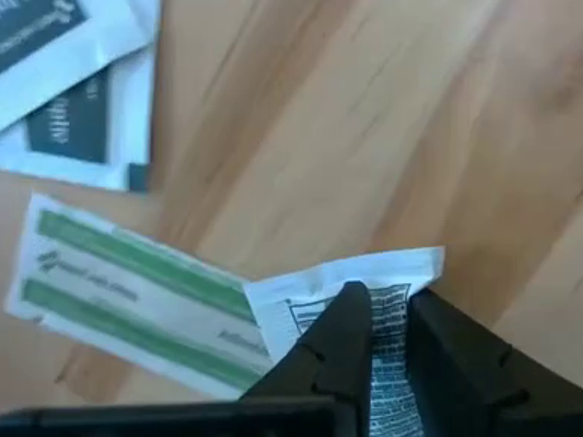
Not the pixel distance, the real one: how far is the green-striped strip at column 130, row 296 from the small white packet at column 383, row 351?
about 0.067 meters
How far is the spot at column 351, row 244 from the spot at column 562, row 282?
about 0.050 meters
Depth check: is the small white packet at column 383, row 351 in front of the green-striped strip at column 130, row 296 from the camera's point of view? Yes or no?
yes
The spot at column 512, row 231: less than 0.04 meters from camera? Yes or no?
no
